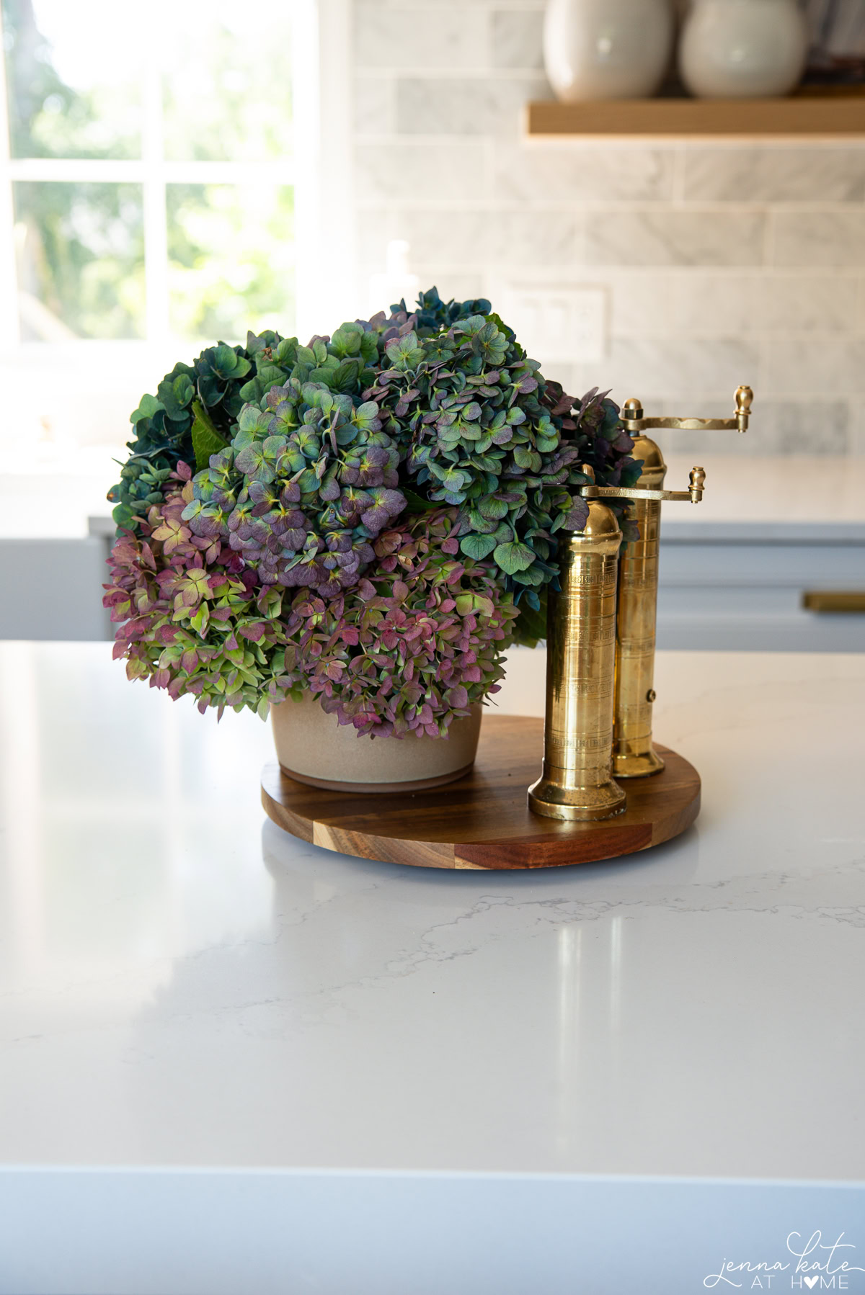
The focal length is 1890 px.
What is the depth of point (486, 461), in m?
1.20
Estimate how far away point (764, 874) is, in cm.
127.3
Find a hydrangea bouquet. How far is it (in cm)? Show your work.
Pixel: (355, 518)
Edge pixels: (113, 608), (615, 417)
Size in pixels = √((615 - 113)² + (608 - 417)²) = 537 px
True size ≈ 34.8 cm
Depth = focal length × true size / size in pixels = 1890 × 34.8 / 537 = 122.5 cm
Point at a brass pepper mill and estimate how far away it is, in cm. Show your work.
Pixel: (645, 589)
Edge pixels: (621, 776), (672, 418)
Size in pixels = √((672 - 621)² + (776 - 418)²) = 362 px
True size ≈ 26.0 cm
Depth = focal length × true size / size in pixels = 1890 × 26.0 / 362 = 135.7 cm
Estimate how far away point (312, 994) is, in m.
1.12
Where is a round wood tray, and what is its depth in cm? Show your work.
Pixel: (484, 812)
Edge pixels: (270, 816), (698, 804)
Size in pixels = √((698 - 270)² + (816 - 804)²) = 428 px
True size ≈ 29.2 cm
Depth = focal length × true size / size in pixels = 1890 × 29.2 / 428 = 128.9 cm
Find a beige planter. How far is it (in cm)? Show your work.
Pixel: (368, 755)
Edge pixels: (275, 742), (472, 760)
Size in pixels = √((472 - 275)² + (760 - 742)²) = 198 px
True size ≈ 13.9 cm
Depth = focal length × true size / size in pixels = 1890 × 13.9 / 198 = 132.7 cm
